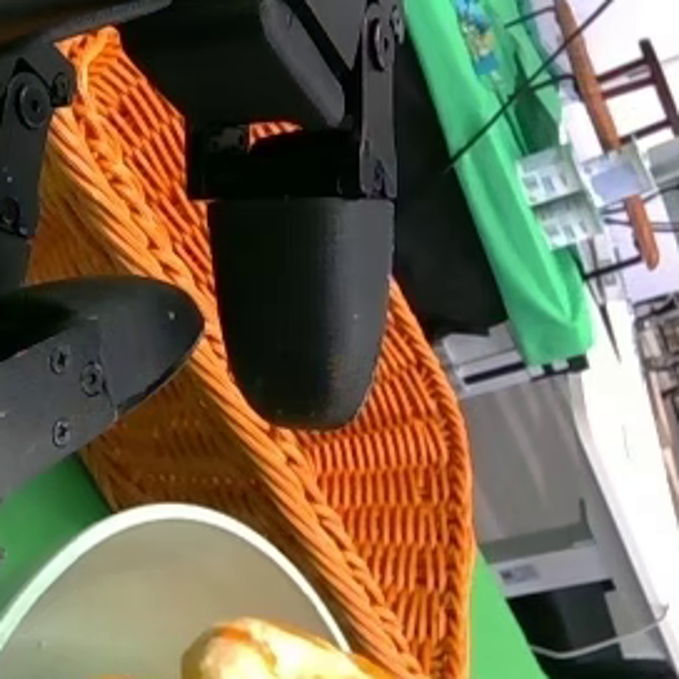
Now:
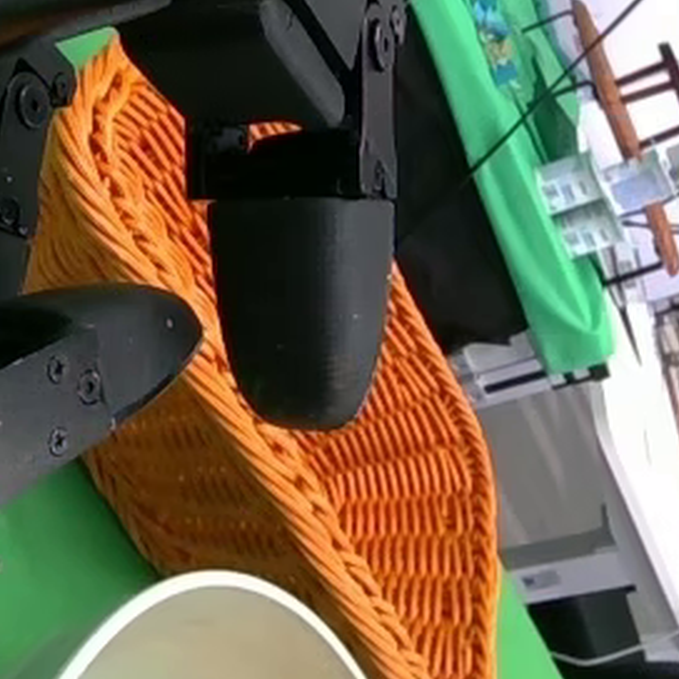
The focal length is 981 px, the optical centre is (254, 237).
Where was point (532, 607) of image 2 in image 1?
[512, 601]
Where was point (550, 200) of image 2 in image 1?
[530, 192]
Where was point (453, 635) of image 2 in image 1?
[426, 601]
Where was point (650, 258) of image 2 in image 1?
[629, 252]
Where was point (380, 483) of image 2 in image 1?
[358, 454]
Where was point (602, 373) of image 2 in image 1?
[581, 364]
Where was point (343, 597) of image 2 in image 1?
[315, 550]
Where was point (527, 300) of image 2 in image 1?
[507, 291]
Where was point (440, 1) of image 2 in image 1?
out of view
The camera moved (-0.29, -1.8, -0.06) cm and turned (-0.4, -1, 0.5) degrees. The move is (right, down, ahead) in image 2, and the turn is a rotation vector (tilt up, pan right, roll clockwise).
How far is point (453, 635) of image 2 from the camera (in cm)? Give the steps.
Same point in image 1: (426, 601)
Lens distortion: small
Without the rotation = (426, 601) rotated by (0.4, 1, -0.5) degrees = (446, 593)
Shift in y = 593 - 635 = -42 px
Pixels from centre = 593 - 237 = 356 px
Depth = (focal length * move down - pixels from centre * move ahead) / shift = (981 * (-1.8) - 356 * (-0.06)) / (-42) = (-1765.8 - (-21.36)) / (-42) = -1744.44 / (-42) = 41.5 cm
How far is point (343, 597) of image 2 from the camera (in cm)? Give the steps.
Same point in image 1: (315, 550)
Lens distortion: small
Without the rotation = (315, 550) rotated by (0.4, 1, -0.5) degrees = (335, 542)
Shift in y = 542 - 597 = -55 px
Pixels from centre = 542 - 237 = 305 px
Depth = (focal length * move down - pixels from centre * move ahead) / shift = (981 * (-1.8) - 305 * (-0.06)) / (-55) = (-1765.8 - (-18.3)) / (-55) = -1747.5 / (-55) = 31.8 cm
